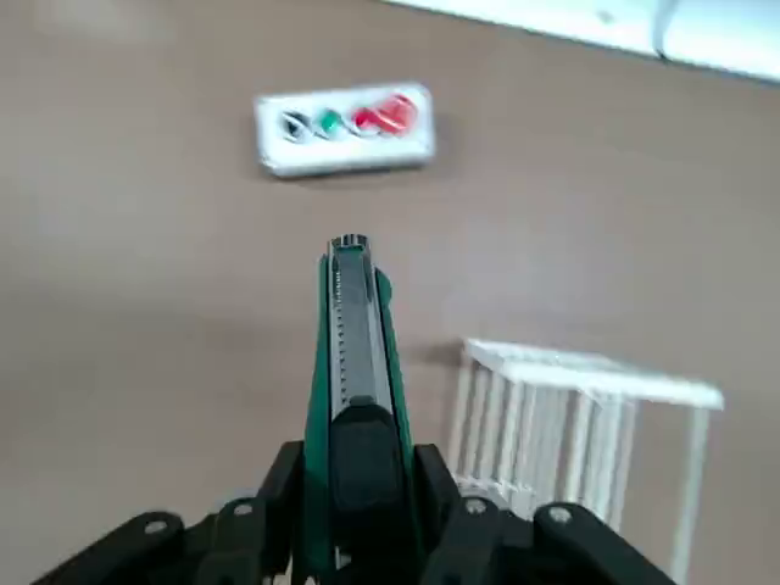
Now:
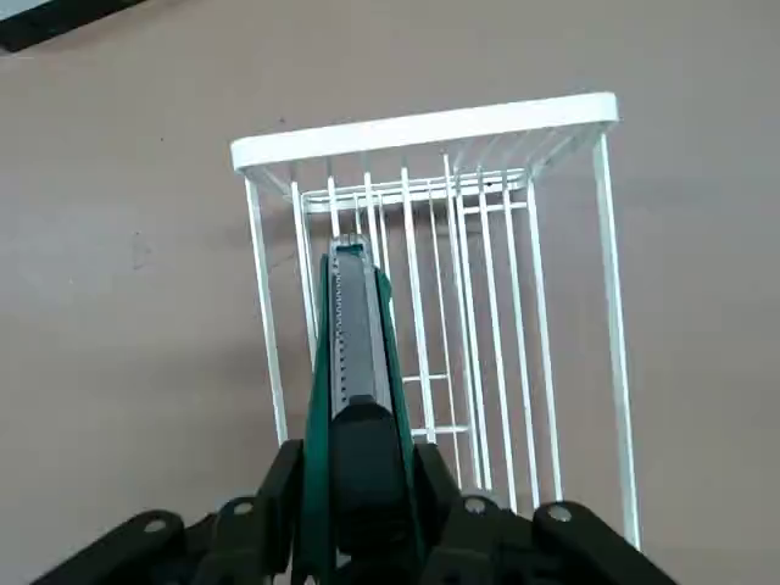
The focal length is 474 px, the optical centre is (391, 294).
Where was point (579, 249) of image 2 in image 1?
[640, 420]
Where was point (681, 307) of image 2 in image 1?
[698, 477]
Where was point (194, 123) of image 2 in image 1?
[400, 266]
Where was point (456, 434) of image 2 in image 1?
hidden
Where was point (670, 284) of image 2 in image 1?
[694, 459]
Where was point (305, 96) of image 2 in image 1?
[482, 269]
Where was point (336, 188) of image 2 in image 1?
[489, 338]
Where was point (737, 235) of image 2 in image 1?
[745, 437]
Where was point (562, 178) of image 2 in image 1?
[640, 370]
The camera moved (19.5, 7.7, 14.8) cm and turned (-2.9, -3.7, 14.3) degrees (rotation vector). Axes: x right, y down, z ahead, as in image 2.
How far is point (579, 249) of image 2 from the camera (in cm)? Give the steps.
Match in image 1: (640, 420)
Lens distortion: small
With the camera's turn undone = (640, 420) rotated by (2.9, 3.7, -14.3) degrees = (699, 328)
Shift in x = 699 - 579 = 120 px
Pixels from centre = 699 - 391 = 308 px
Depth = (focal length * move right - pixels from centre * move ahead) / shift = (474 * 19.5 - 308 * 14.8) / 120 = (9243 - 4558.4) / 120 = 4684.6 / 120 = 39.0 cm
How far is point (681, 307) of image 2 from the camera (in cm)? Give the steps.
Match in image 1: (698, 477)
Lens distortion: small
With the camera's turn undone = (698, 477) rotated by (2.9, 3.7, -14.3) degrees = (773, 371)
Shift in x = 773 - 681 = 92 px
Pixels from centre = 773 - 391 = 382 px
Depth = (focal length * move right - pixels from centre * move ahead) / shift = (474 * 19.5 - 382 * 14.8) / 92 = (9243 - 5653.6) / 92 = 3589.4 / 92 = 39.0 cm
